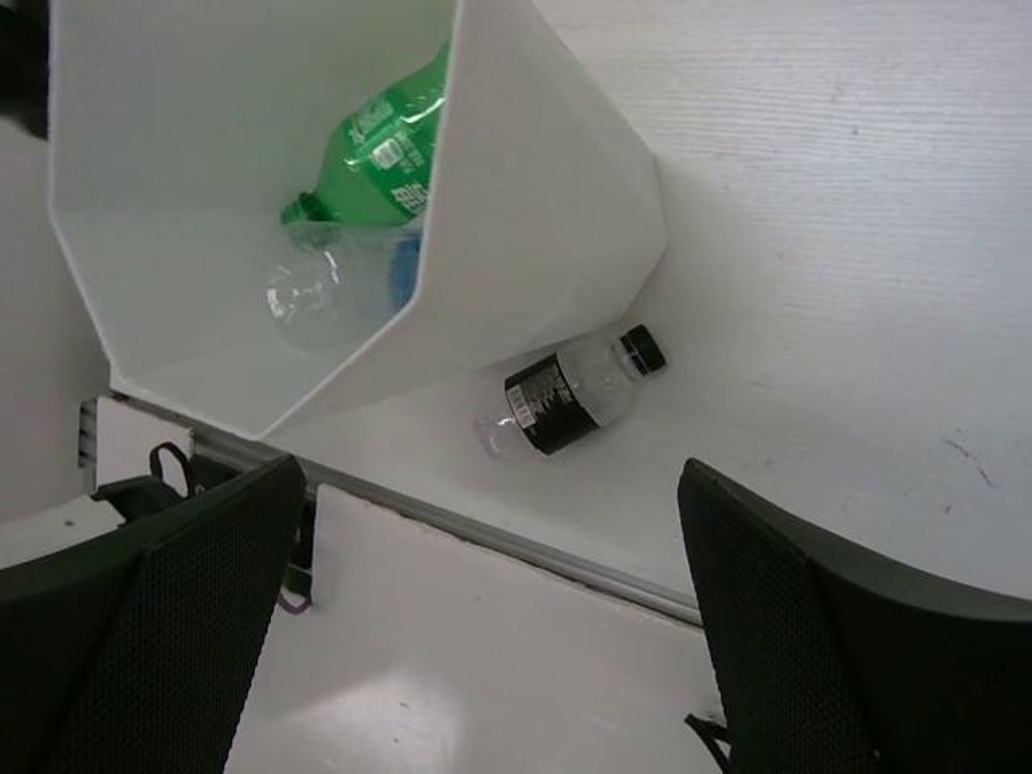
Query: Would pushing the plain bottle at (x=574, y=391) to the right, as seen from the camera, move it toward the green bottle at (x=374, y=178)?
Result: no
Query: A tray lid slides in from the camera's right side. Which is hidden first: the green bottle at (x=374, y=178) or the plain bottle at (x=574, y=391)?
Result: the plain bottle
Query: Would lifting the white octagonal bin at (x=199, y=108) straight up in the picture leave it on the right side of the image?
Result: no
